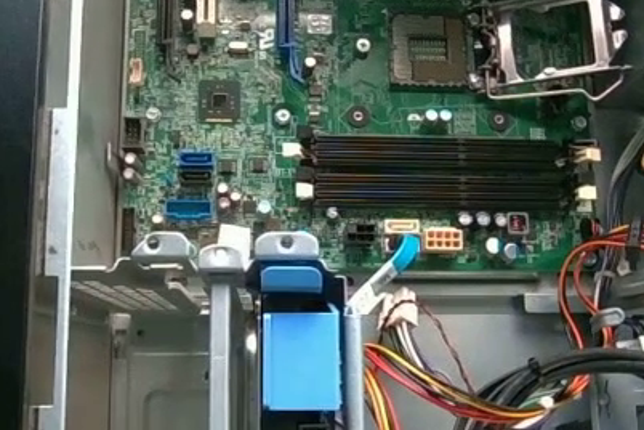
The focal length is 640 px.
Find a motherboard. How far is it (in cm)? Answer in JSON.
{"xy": [316, 23], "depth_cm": 34.1}
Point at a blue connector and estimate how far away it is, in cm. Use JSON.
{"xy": [181, 210], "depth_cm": 31.7}
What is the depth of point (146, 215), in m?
0.319
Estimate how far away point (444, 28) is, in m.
0.343
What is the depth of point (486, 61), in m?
0.342
